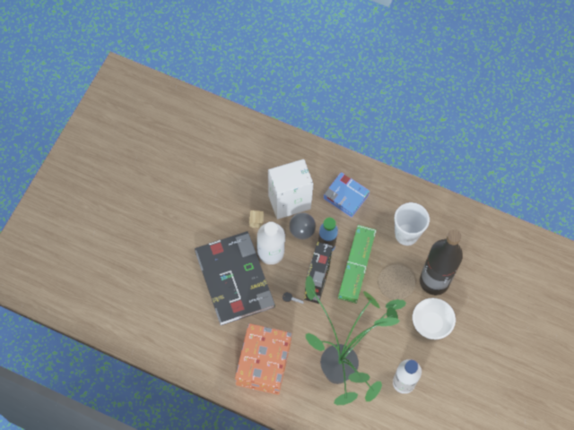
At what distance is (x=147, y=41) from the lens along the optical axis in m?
3.838

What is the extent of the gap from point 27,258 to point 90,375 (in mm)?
867

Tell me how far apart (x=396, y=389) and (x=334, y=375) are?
0.550ft

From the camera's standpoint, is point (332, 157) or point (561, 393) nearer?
point (561, 393)

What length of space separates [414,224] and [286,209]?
32.3cm

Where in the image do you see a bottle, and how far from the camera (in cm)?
(441,264), 238.9 cm

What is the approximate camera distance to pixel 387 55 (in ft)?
12.565

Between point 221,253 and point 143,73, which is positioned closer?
point 221,253

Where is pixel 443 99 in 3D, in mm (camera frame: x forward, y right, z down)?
(3761, 560, -413)

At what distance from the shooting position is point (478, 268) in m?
2.597

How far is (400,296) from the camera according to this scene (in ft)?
8.403

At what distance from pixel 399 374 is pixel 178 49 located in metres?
1.854

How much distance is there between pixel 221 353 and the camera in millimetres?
2505

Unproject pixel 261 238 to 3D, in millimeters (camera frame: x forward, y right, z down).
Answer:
(2489, -61, 56)

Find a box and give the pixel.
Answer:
(346, 194)

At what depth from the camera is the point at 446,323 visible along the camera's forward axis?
253.0cm

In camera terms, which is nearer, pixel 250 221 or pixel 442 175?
pixel 250 221

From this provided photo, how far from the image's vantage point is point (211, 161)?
270.0 centimetres

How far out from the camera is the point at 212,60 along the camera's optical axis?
3.811 metres
